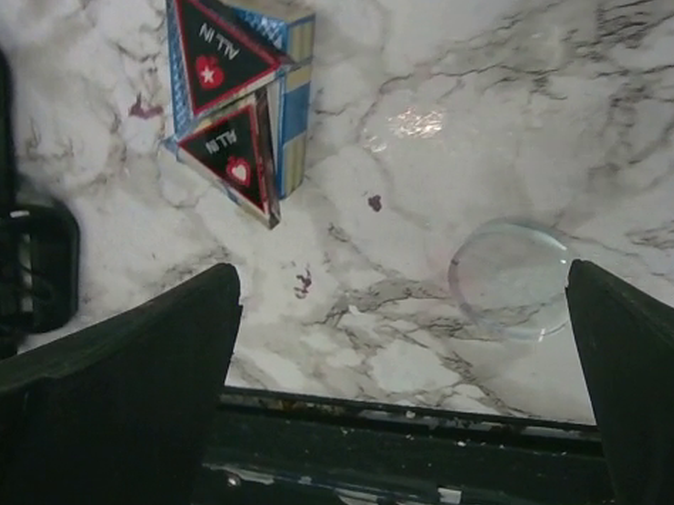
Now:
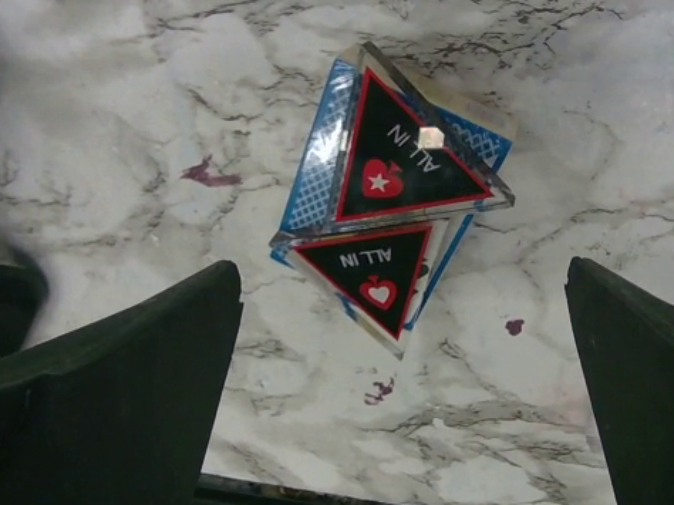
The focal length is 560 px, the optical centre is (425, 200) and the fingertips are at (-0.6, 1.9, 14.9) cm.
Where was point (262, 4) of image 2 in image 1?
out of view
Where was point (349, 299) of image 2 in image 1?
[224, 182]
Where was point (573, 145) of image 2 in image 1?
[359, 24]
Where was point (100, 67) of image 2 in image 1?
[63, 39]
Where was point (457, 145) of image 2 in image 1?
[245, 31]
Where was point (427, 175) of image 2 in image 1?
[234, 60]
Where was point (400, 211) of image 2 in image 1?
[227, 95]
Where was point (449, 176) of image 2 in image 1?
[247, 57]
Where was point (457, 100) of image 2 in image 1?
[260, 3]
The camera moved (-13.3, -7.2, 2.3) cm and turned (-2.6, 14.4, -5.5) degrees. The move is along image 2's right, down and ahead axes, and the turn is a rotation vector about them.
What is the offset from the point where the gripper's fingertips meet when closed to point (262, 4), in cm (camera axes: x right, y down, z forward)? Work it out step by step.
In image 1: out of view, so can't triangulate
Depth ≈ 19.9 cm
Right of the camera = (x - centre x) × depth / focal length = (262 - 425) × 19.9 / 560 = -5.8 cm
Down from the camera = (y - centre y) × depth / focal length = (4 - 200) × 19.9 / 560 = -7.0 cm
From the fingertips = (right, down, depth) - fingertips = (-5.8, -7.0, 19.9) - (-0.6, 1.9, 14.9) = (-5.2, -8.9, 5.0) cm
Between the fingers? no
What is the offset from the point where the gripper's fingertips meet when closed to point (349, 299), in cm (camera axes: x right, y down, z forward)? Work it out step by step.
In image 1: (224, 182)
Lens distortion: small
Corrected for the turn = (224, 182) rotated by (2.6, -14.4, 5.5) degrees = (49, 123)
Shift in x = 49 - 349 = -300 px
Pixels from centre = 49 - 425 = -376 px
Depth = (focal length × move right - pixels from centre × move ahead) / shift = (560 × (-13.3) - (-376) × 2.3) / (-300) = (-7448 - (-864.8)) / (-300) = -6583.2 / (-300) = 21.9 cm
Right of the camera = (x - centre x) × depth / focal length = (349 - 425) × 21.9 / 560 = -3.0 cm
Down from the camera = (y - centre y) × depth / focal length = (299 - 200) × 21.9 / 560 = 3.9 cm
From the fingertips = (right, down, depth) - fingertips = (-3.0, 3.9, 21.9) - (-0.6, 1.9, 14.9) = (-2.4, 2.0, 7.0) cm
Between the fingers? no
